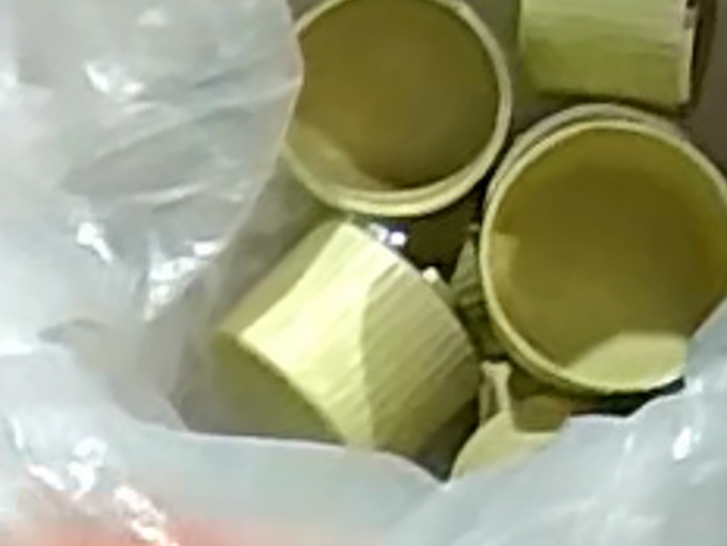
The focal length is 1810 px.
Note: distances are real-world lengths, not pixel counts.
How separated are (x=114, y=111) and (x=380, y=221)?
145 millimetres

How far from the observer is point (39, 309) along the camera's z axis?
0.633 m

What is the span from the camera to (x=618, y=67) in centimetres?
82.9

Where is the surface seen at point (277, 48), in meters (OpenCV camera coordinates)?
(-0.037, -0.096, 0.783)

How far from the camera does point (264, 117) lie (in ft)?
2.570

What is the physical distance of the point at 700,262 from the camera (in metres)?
0.756

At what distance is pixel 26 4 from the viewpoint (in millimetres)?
697

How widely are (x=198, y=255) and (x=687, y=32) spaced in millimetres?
244

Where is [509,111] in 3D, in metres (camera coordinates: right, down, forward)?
(0.067, -0.074, 0.829)

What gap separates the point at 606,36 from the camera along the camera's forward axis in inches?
32.37

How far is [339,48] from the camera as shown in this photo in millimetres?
855

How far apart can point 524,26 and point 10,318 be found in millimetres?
310

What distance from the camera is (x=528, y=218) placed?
780 millimetres

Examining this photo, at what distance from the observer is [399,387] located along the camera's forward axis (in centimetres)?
83.5

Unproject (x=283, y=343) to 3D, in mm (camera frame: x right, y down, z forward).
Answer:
(-35, 31, 798)

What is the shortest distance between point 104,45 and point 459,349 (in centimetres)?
21.8
